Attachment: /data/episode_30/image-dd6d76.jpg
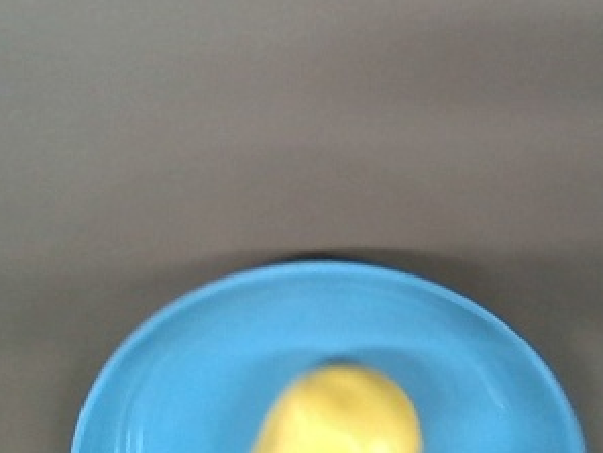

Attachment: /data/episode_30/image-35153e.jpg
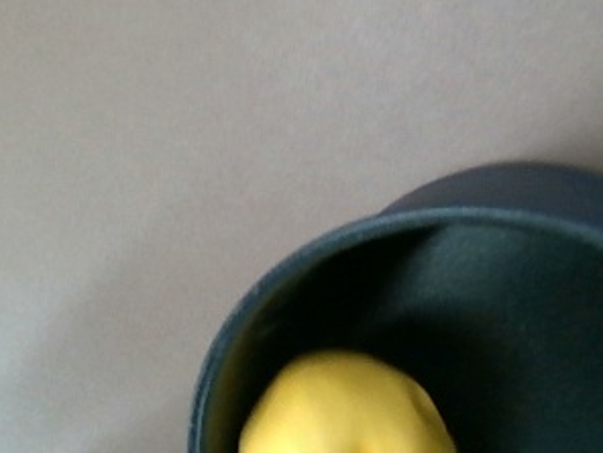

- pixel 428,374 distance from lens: 277 mm
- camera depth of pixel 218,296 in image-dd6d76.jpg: 279 mm
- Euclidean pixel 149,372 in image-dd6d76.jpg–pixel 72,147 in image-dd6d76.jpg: 86 mm
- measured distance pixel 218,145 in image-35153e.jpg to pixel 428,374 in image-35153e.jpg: 114 mm
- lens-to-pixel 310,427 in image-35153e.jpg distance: 231 mm
